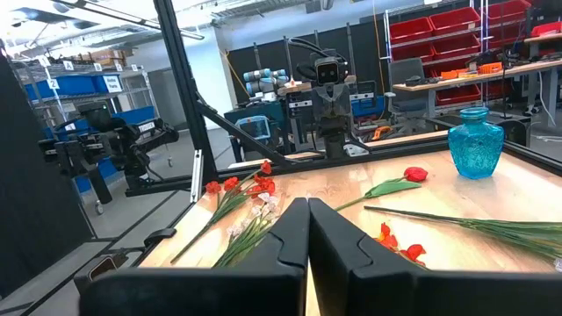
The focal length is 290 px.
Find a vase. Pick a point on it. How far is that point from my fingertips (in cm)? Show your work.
Where the fingertips would meet: pixel (309, 208), depth ≈ 10.9 cm
Vase: pixel (476, 141), depth ≈ 50.5 cm
Forward = object depth - fingertip depth = 50.5 - 10.9 = 39.6 cm
Right of the fingertips ≈ 33.7 cm
Down from the fingertips ≈ -5.1 cm
Distance = √(forward² + right² + down²) = √(39.6² + 33.7² + (-5.1)²) = 52.2 cm
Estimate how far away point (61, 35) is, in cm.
427.0
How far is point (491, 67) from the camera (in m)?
2.789
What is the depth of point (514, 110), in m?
3.540
